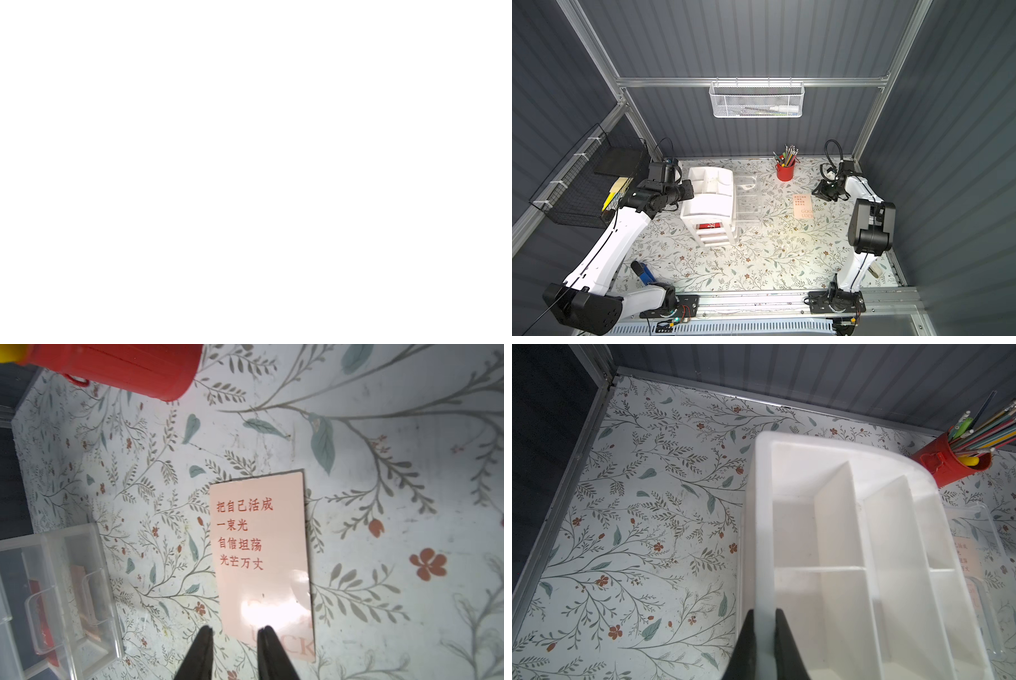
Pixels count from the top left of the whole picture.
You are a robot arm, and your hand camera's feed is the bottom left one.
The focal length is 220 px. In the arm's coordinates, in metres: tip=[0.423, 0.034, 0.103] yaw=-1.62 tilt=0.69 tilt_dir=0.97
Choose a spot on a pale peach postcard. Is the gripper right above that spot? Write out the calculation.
Pale peach postcard: at (263, 559)
Spot straight below the gripper: (304, 574)
Gap right in the image ≈ -0.034 m
Gap up in the image ≈ 0.005 m
Image right, in the arm's axes = (cos(yaw), sin(yaw)) = (cos(-1.62), sin(-1.62)) = (-0.049, -0.999)
Image up, in the arm's axes = (-sin(yaw), cos(yaw)) = (0.999, -0.049)
Move = gap right * image right + gap up * image up = -0.034 * (-0.049, -0.999) + 0.005 * (0.999, -0.049) = (0.007, 0.034) m
Goal = tip + move = (0.423, 0.034) + (0.007, 0.034) = (0.430, 0.068) m
Distance to move = sqrt(0.007^2 + 0.034^2) = 0.035 m
Lined up (within 0.02 m)? 0.035 >= 0.02, so no
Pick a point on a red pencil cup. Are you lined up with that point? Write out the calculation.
Red pencil cup: at (125, 357)
Spot straight below the gripper: (304, 574)
Gap right in the image ≈ -0.116 m
Gap up in the image ≈ 0.148 m
Image right, in the arm's axes = (cos(yaw), sin(yaw)) = (cos(-1.62), sin(-1.62)) = (-0.049, -0.999)
Image up, in the arm's axes = (-sin(yaw), cos(yaw)) = (0.999, -0.049)
Move = gap right * image right + gap up * image up = -0.116 * (-0.049, -0.999) + 0.148 * (0.999, -0.049) = (0.154, 0.109) m
Goal = tip + move = (0.423, 0.034) + (0.154, 0.109) = (0.577, 0.143) m
Distance to move = sqrt(0.154^2 + 0.109^2) = 0.189 m
Lined up (within 0.02 m)? 0.189 >= 0.02, so no
